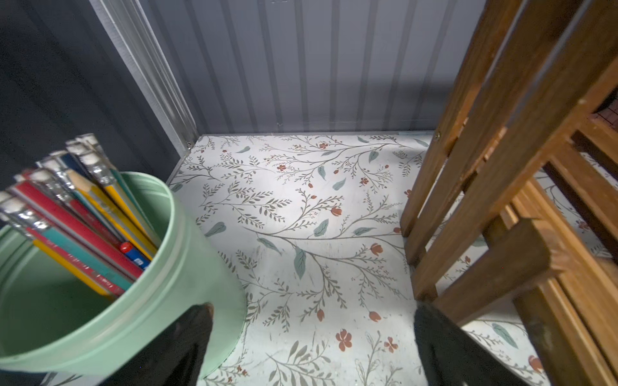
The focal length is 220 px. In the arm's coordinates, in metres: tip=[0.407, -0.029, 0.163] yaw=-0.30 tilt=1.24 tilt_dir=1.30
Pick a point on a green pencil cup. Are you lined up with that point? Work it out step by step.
Green pencil cup: at (114, 328)
Where the gripper would land if it went straight down: (321, 368)
Gap right in the image ≈ -0.093 m
Gap up in the image ≈ -0.001 m
Image right, in the arm's axes = (cos(yaw), sin(yaw)) = (cos(-0.30), sin(-0.30)) = (0.955, -0.296)
Image up, in the arm's axes = (-sin(yaw), cos(yaw)) = (0.296, 0.955)
Move = gap right · image right + gap up · image up = -0.093 · (0.955, -0.296) + (-0.001) · (0.296, 0.955) = (-0.089, 0.027) m
Goal = tip + move = (0.407, -0.029) + (-0.089, 0.027) = (0.318, -0.002) m
Distance to move = √((-0.089)² + 0.027²) = 0.093 m
Lined up (within 0.02 m)? 0.093 ≥ 0.02, so no
